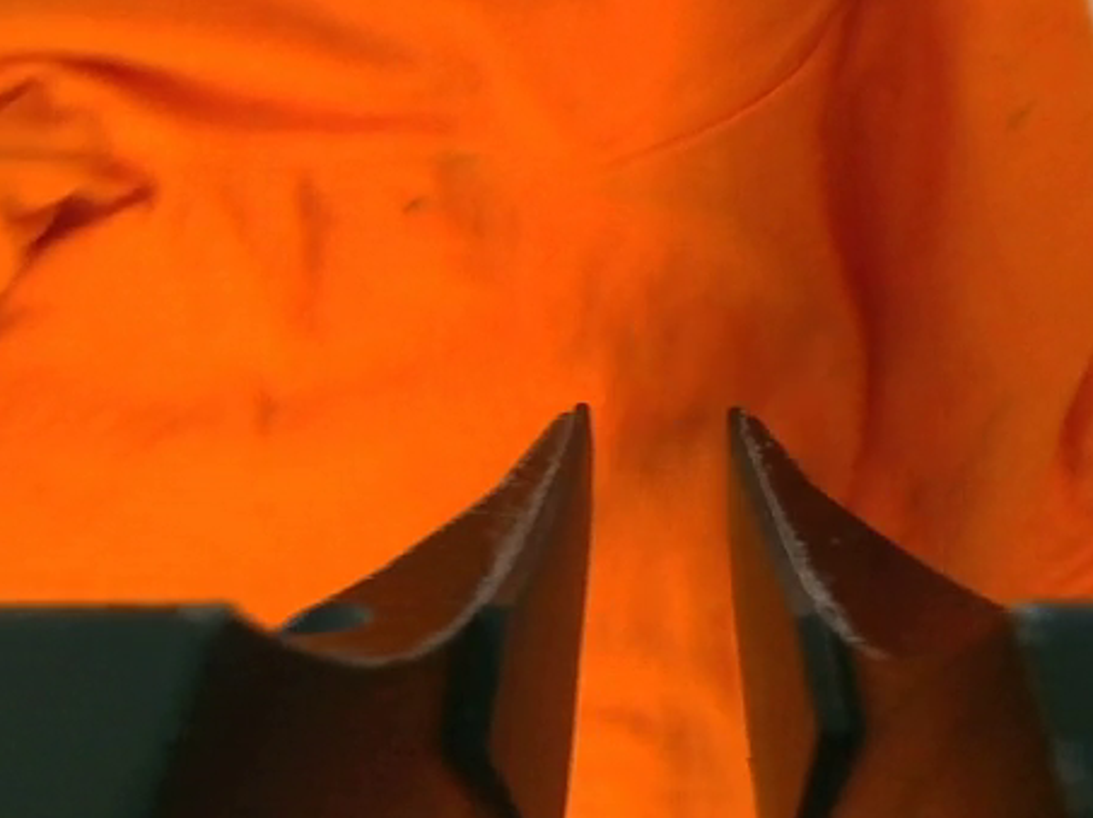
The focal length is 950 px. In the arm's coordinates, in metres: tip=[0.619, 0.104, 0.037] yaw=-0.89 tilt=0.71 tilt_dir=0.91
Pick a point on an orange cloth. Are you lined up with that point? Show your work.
Orange cloth: at (435, 88)
Spot straight below the gripper: (673, 411)
Offset right in the picture: about -0.040 m
Offset up in the picture: about 0.056 m
Picture right, in the arm's axes = (cos(yaw), sin(yaw)) = (cos(-0.89), sin(-0.89)) = (0.629, -0.777)
Picture up, in the arm's axes = (-sin(yaw), cos(yaw)) = (0.777, 0.629)
Move = offset right * picture right + offset up * picture up = -0.040 * (0.629, -0.777) + 0.056 * (0.777, 0.629) = (0.018, 0.066) m
Goal = tip + move = (0.619, 0.104) + (0.018, 0.066) = (0.637, 0.170) m
Length of the move = sqrt(0.018^2 + 0.066^2) = 0.068 m
Lined up (within 0.02 m)? 0.068 >= 0.02, so no
